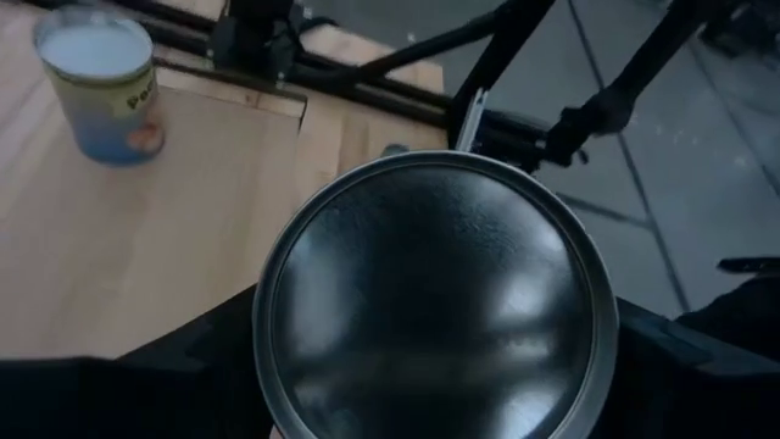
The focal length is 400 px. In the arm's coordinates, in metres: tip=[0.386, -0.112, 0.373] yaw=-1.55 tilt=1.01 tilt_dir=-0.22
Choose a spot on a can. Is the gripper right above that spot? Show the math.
Can: at (93, 44)
Where the gripper would land: (429, 291)
Error right in the picture ~ -0.186 m
Error up in the picture ~ 0.206 m
Picture right, in the arm's axes = (cos(yaw), sin(yaw)) = (cos(-1.55), sin(-1.55)) = (0.021, -1.000)
Picture up, in the arm's axes = (-sin(yaw), cos(yaw)) = (1.000, 0.021)
Move = error right * picture right + error up * picture up = -0.186 * (0.021, -1.000) + 0.206 * (1.000, 0.021) = (0.202, 0.190) m
Target = tip + move = (0.386, -0.112) + (0.202, 0.190) = (0.588, 0.078) m
Length of the move = sqrt(0.202**2 + 0.190**2) = 0.277 m
Lined up (within 0.02 m)? 0.277 >= 0.02, so no
